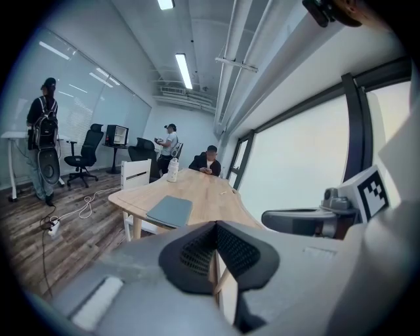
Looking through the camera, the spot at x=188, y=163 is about 363 cm away.
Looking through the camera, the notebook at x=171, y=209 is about 40 cm away.
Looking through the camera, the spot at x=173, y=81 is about 237 cm away.
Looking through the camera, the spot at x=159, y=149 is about 360 cm away.
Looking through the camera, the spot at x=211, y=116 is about 351 cm away.
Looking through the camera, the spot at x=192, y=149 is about 359 cm away.
